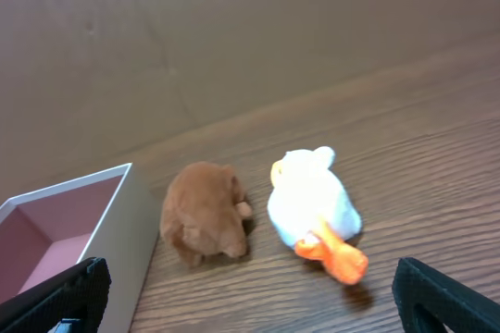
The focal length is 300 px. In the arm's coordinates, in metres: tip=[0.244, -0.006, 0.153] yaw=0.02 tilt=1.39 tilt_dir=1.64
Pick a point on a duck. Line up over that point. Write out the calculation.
Duck: pixel (315, 217)
Going straight down, the gripper lands: below the picture
Offset right in the picture ≈ 0.025 m
Offset up in the picture ≈ 0.129 m
Picture right, in the arm's axes = (cos(yaw), sin(yaw)) = (cos(0.02), sin(0.02)) = (1.000, 0.020)
Picture up, in the arm's axes = (-sin(yaw), cos(yaw)) = (-0.020, 1.000)
Move = offset right × picture right + offset up × picture up = 0.025 × (1.000, 0.020) + 0.129 × (-0.020, 1.000) = (0.022, 0.130) m
Target = tip + move = (0.244, -0.006) + (0.022, 0.130) = (0.266, 0.124) m
Distance to move = √(0.022² + 0.130²) = 0.132 m
Already lined up (within 0.02 m)? 0.132 ≥ 0.02, so no
